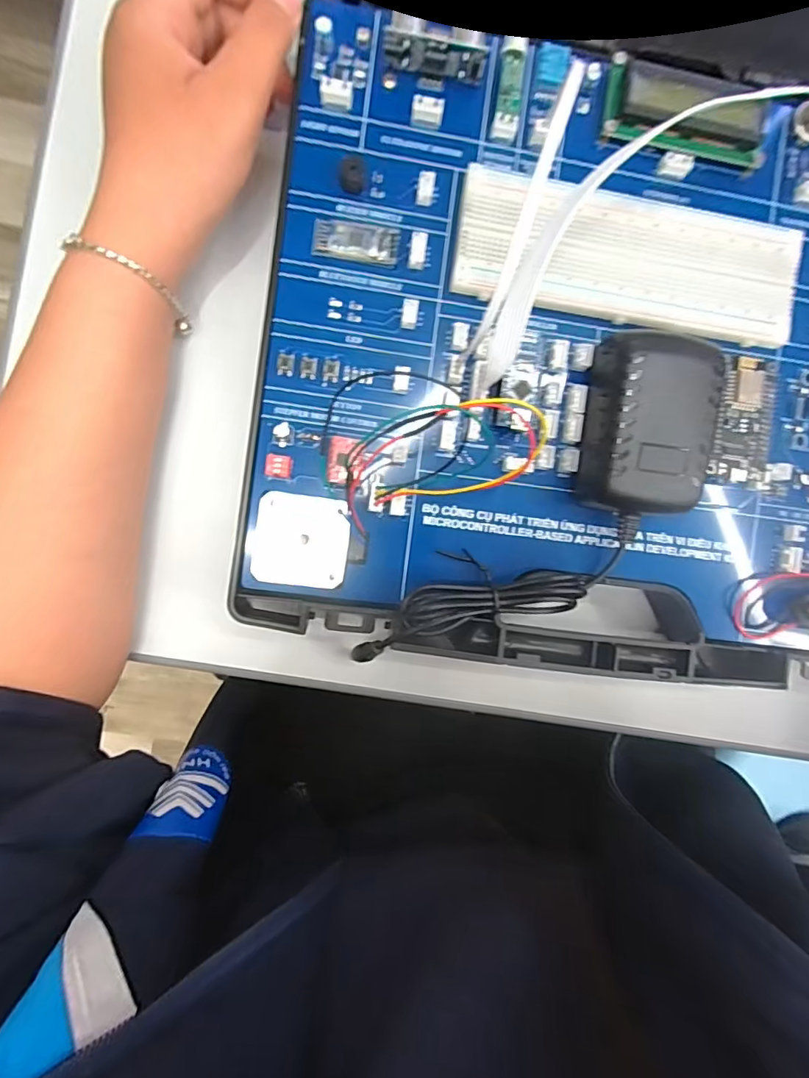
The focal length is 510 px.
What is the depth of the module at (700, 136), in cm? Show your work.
Edge pixels: (604, 95), (763, 129)
True size: about 7.5 cm
Size in the image = sqrt((763 - 604)^2 + (129 - 95)^2) = 163 px
Distance from the camera = focal length * true size / size in the image = 510 * 7.5 / 163 = 23.5 cm
